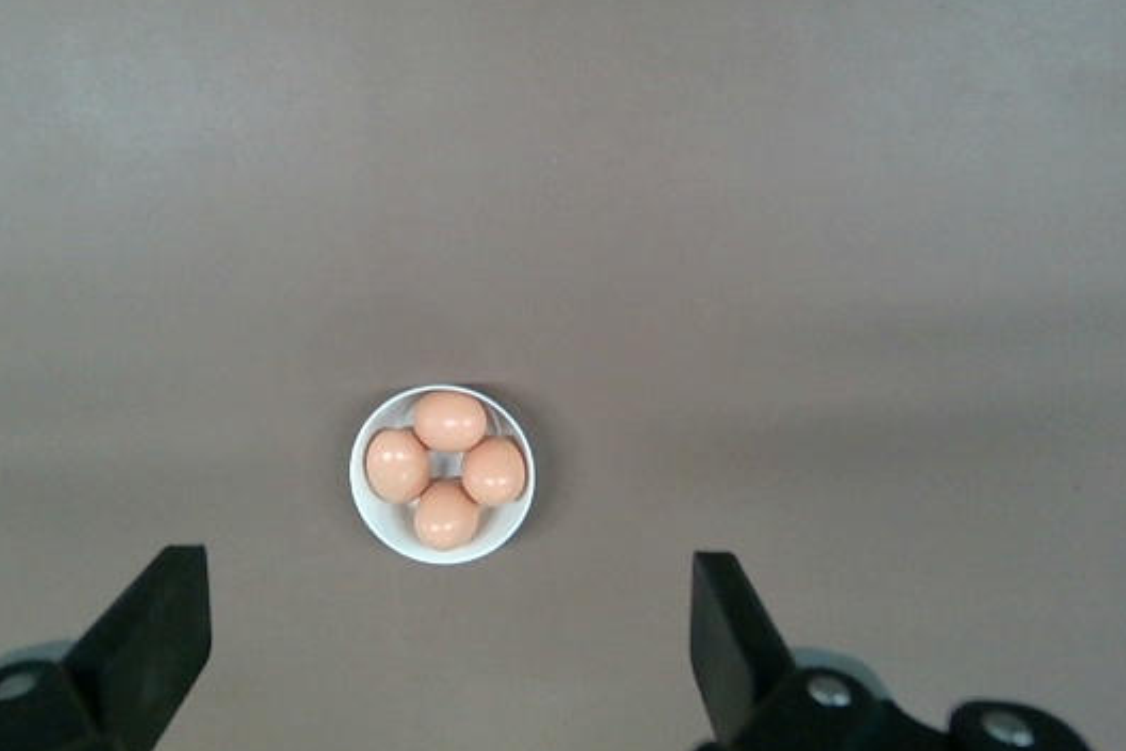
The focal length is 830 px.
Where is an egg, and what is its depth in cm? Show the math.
Location: (399, 461)
Edge pixels: (397, 429), (397, 502)
Size in pixels = 502 − 429 = 73 px
Actual size ≈ 4.9 cm
Depth = focal length × actual size / size in pixels = 830 × 4.9 / 73 = 55.7 cm
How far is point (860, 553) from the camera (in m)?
0.574
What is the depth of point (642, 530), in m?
0.579
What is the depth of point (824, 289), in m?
0.554
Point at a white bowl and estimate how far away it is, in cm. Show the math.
Location: (389, 521)
Edge pixels: (377, 409), (507, 539)
Size in pixels = √((507 − 377)² + (539 − 409)²) = 184 px
Actual size ≈ 11.8 cm
Depth = focal length × actual size / size in pixels = 830 × 11.8 / 184 = 53.2 cm
